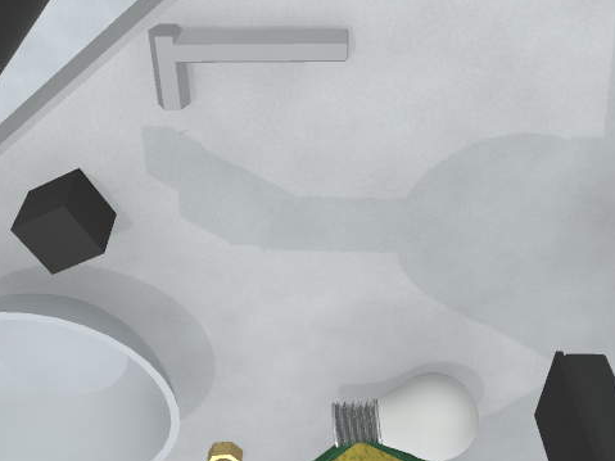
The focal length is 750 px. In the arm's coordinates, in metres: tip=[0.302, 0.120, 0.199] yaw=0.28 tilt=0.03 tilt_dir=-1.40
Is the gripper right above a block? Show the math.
Block: pixel (64, 221)
Where the gripper would land: (253, 81)
Gap right in the image ≈ -0.053 m
Gap up in the image ≈ -0.035 m
Image right, in the arm's axes = (cos(yaw), sin(yaw)) = (cos(0.28), sin(0.28)) = (0.961, 0.276)
Image up, in the arm's axes = (-sin(yaw), cos(yaw)) = (-0.276, 0.961)
Move = gap right · image right + gap up · image up = -0.053 · (0.961, 0.276) + (-0.035) · (-0.276, 0.961) = (-0.041, -0.048) m
Goal = tip + move = (0.302, 0.120) + (-0.041, -0.048) = (0.261, 0.072) m
Length of the move = √((-0.041)² + (-0.048)²) = 0.063 m
Lined up (within 0.02 m)? 0.063 ≥ 0.02, so no
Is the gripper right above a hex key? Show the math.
Hex key: pixel (233, 49)
Where the gripper would land: (253, 81)
Gap right in the image ≈ -0.005 m
Gap up in the image ≈ 0.013 m
Image right, in the arm's axes = (cos(yaw), sin(yaw)) = (cos(0.28), sin(0.28)) = (0.961, 0.276)
Image up, in the arm's axes = (-sin(yaw), cos(yaw)) = (-0.276, 0.961)
Move = gap right · image right + gap up · image up = -0.005 · (0.961, 0.276) + 0.013 · (-0.276, 0.961) = (-0.008, 0.011) m
Goal = tip + move = (0.302, 0.120) + (-0.008, 0.011) = (0.294, 0.131) m
Length of the move = √((-0.008)² + 0.011²) = 0.014 m
Lined up (within 0.02 m)? 0.014 < 0.02, so yes
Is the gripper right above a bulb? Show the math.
Bulb: pixel (414, 419)
Where the gripper would land: (253, 81)
Gap right in the image ≈ 0.056 m
Gap up in the image ≈ -0.114 m
Image right, in the arm's axes = (cos(yaw), sin(yaw)) = (cos(0.28), sin(0.28)) = (0.961, 0.276)
Image up, in the arm's axes = (-sin(yaw), cos(yaw)) = (-0.276, 0.961)
Move = gap right · image right + gap up · image up = 0.056 · (0.961, 0.276) + (-0.114) · (-0.276, 0.961) = (0.085, -0.094) m
Goal = tip + move = (0.302, 0.120) + (0.085, -0.094) = (0.387, 0.026) m
Length of the move = √(0.085² + (-0.094)²) = 0.127 m
Lined up (within 0.02 m)? 0.127 ≥ 0.02, so no
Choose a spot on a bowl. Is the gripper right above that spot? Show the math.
Bowl: pixel (41, 393)
Where the gripper would land: (253, 81)
Gap right in the image ≈ -0.082 m
Gap up in the image ≈ -0.129 m
Image right, in the arm's axes = (cos(yaw), sin(yaw)) = (cos(0.28), sin(0.28)) = (0.961, 0.276)
Image up, in the arm's axes = (-sin(yaw), cos(yaw)) = (-0.276, 0.961)
Move = gap right · image right + gap up · image up = -0.082 · (0.961, 0.276) + (-0.129) · (-0.276, 0.961) = (-0.043, -0.147) m
Goal = tip + move = (0.302, 0.120) + (-0.043, -0.147) = (0.259, -0.027) m
Length of the move = √((-0.043)² + (-0.147)²) = 0.153 m
Lined up (within 0.02 m)? 0.153 ≥ 0.02, so no
